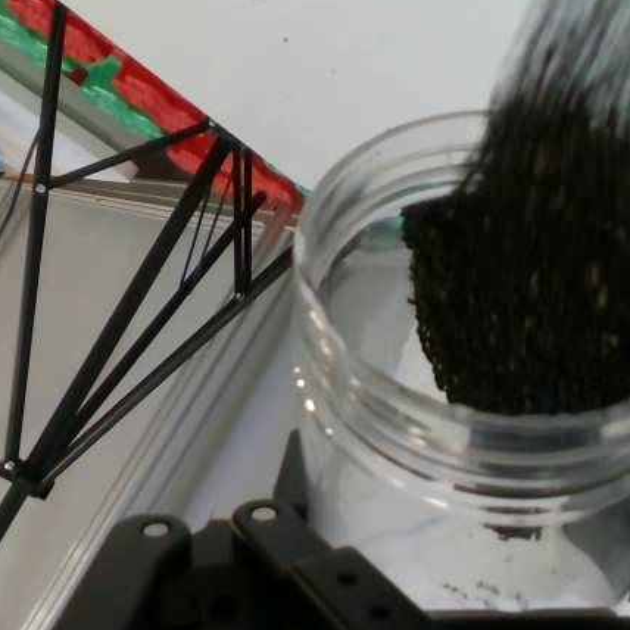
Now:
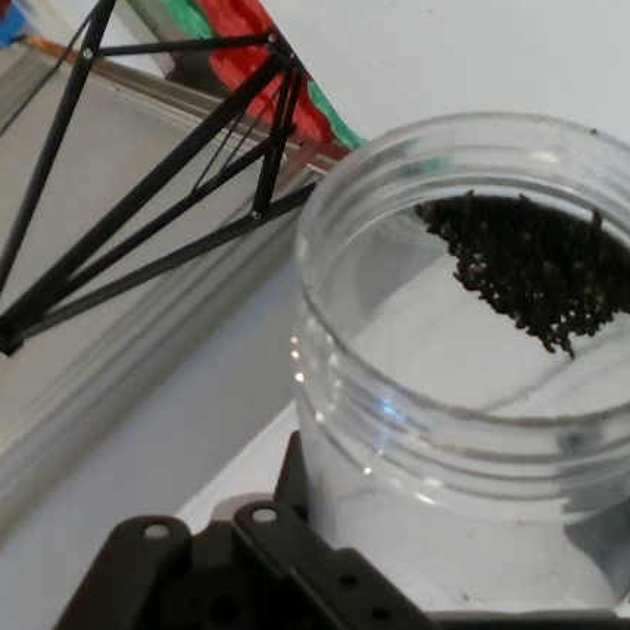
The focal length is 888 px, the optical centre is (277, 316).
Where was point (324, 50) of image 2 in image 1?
[256, 128]
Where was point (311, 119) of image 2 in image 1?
[275, 184]
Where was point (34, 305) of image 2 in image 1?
[56, 440]
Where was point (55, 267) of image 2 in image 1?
[65, 400]
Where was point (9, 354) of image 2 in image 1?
[44, 497]
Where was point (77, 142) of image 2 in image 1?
[73, 259]
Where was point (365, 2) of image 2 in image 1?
[274, 78]
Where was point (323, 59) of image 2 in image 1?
[258, 136]
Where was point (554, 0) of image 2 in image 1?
[436, 40]
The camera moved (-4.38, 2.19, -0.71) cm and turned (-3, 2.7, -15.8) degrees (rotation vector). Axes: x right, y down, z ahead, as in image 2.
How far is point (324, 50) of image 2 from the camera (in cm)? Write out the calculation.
Same point in image 1: (256, 128)
Lens distortion: small
With the camera's turn undone = (256, 128) rotated by (3, -2.7, 15.8) degrees = (273, 75)
Disparity in x = 273 - 324 = -51 px
Pixels from centre = 273 - 277 = -4 px
Depth = (focal length * move right - pixels from centre * move ahead) / disparity = (888 * (-4.38) - (-4) * (-0.71)) / (-51) = (-3889.44 - 2.84) / (-51) = -3892.28 / (-51) = 76.3 cm
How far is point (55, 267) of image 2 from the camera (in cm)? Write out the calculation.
Same point in image 1: (65, 400)
Lens distortion: small
With the camera's turn undone = (65, 400) rotated by (3, -2.7, 15.8) degrees = (12, 287)
Disparity in x = 12 - 55 = -43 px
Pixels from centre = 12 - 277 = -265 px
Depth = (focal length * move right - pixels from centre * move ahead) / disparity = (888 * (-4.38) - (-265) * (-0.71)) / (-43) = (-3889.44 - 188.15) / (-43) = -4077.59 / (-43) = 94.8 cm
